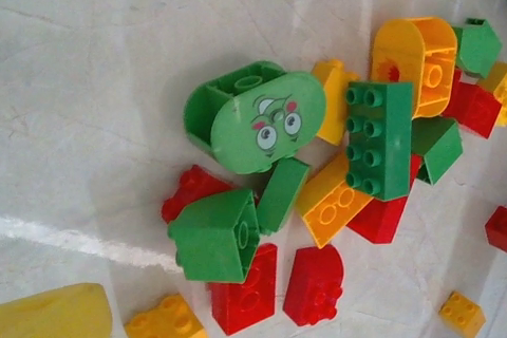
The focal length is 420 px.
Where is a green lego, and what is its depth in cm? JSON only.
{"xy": [378, 106], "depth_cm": 21.5}
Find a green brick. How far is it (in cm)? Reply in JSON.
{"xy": [289, 174], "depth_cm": 21.3}
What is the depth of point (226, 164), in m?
0.182
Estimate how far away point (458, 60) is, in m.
0.275
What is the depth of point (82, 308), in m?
0.083
